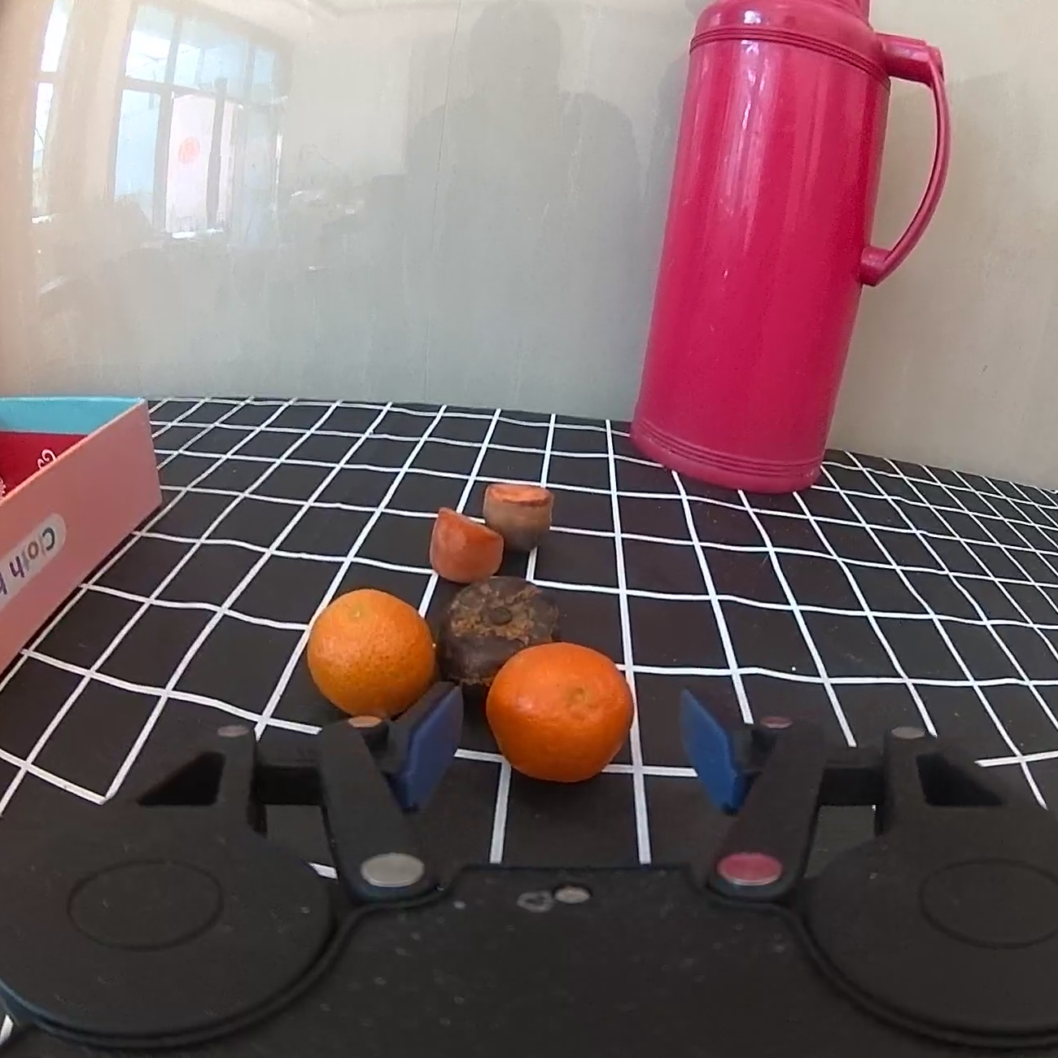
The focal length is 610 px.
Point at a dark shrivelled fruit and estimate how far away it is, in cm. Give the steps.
Position in the image: (495, 618)
Opposite edges: (441, 671), (539, 588)
Size in pixels = sqrt((539 - 441)^2 + (671 - 588)^2) = 128 px
Real size: about 4.1 cm
Distance from the camera = focal length * real size / size in pixels = 610 * 4.1 / 128 = 19.5 cm
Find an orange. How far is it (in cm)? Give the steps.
Position in the image: (557, 703)
Opposite edges: (490, 689), (627, 735)
Size in pixels = sqrt((627 - 490)^2 + (735 - 689)^2) = 145 px
Real size: about 3.7 cm
Distance from the camera = focal length * real size / size in pixels = 610 * 3.7 / 145 = 15.6 cm
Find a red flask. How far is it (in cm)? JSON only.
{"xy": [766, 262], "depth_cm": 29.7}
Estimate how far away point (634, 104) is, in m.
0.34
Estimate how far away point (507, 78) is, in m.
0.33
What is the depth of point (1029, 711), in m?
0.20
